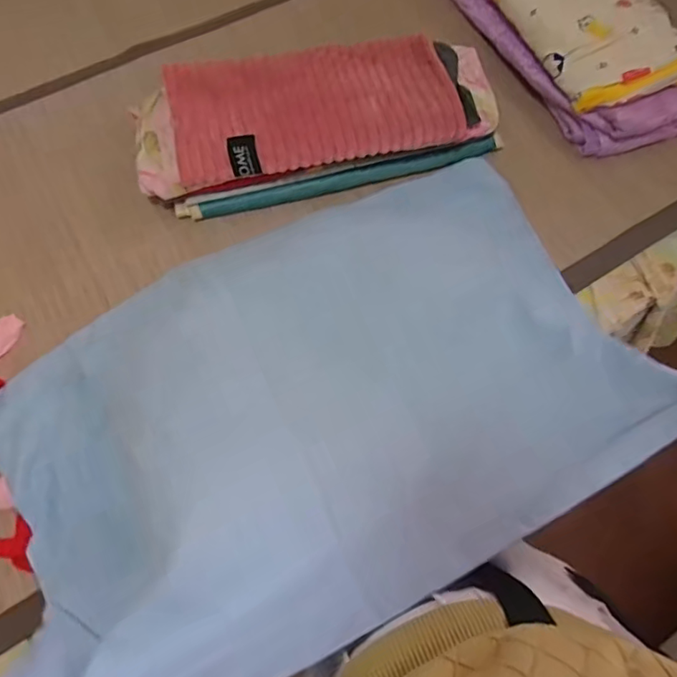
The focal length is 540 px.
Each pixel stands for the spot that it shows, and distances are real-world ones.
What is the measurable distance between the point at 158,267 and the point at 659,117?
76.1cm

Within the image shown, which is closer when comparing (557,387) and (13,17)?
(557,387)

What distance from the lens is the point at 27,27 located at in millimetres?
898

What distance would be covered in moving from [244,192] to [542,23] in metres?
0.536

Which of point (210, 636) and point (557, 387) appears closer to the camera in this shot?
point (210, 636)

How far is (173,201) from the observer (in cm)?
77.3

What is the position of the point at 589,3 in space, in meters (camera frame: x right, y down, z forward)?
(0.389, -0.518, 0.792)

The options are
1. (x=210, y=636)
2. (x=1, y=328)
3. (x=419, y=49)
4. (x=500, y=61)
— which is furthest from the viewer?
(x=500, y=61)

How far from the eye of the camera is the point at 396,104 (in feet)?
2.486

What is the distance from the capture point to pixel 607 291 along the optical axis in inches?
29.01

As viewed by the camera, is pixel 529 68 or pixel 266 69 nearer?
pixel 266 69

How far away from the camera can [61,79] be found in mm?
873

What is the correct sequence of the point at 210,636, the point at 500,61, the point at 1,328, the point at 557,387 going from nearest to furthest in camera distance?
the point at 210,636 < the point at 557,387 < the point at 1,328 < the point at 500,61

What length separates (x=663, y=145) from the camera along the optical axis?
829mm

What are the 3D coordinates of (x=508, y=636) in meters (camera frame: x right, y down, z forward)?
(0.098, 0.169, 0.334)

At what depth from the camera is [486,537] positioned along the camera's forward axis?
1.509 ft

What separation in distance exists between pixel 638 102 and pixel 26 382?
922 mm

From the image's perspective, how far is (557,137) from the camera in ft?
2.757

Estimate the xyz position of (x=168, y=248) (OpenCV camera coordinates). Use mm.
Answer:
(-243, -131, 768)

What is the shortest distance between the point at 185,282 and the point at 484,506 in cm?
44.8

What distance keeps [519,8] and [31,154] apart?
80.3 centimetres

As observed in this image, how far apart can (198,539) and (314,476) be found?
0.118 m

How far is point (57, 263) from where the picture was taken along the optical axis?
2.495 ft
